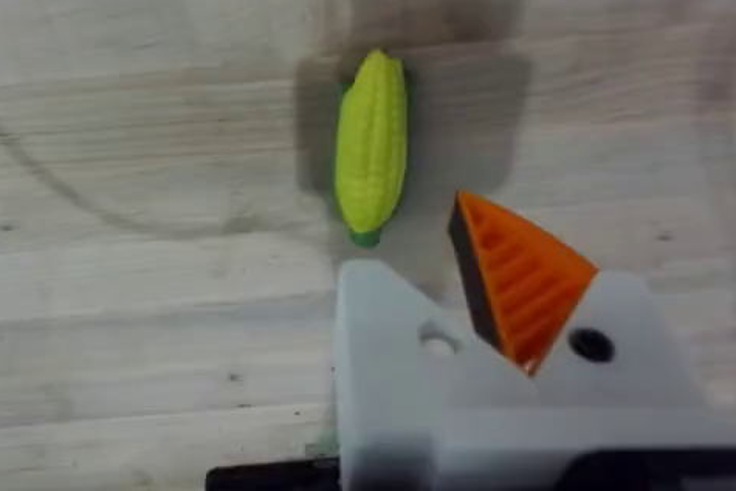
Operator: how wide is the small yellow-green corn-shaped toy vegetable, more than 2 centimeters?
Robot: yes
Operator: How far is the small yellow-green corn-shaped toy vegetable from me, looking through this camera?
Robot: 25.2 centimeters
